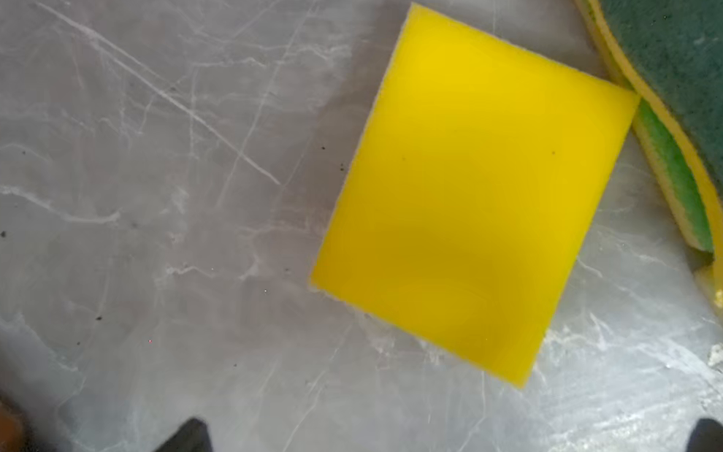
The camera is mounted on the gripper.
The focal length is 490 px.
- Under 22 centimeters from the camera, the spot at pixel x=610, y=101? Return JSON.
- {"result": true}
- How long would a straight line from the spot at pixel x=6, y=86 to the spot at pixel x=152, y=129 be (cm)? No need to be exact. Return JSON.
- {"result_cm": 7}
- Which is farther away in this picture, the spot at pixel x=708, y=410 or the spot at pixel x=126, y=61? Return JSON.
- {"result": "spot at pixel x=126, y=61"}
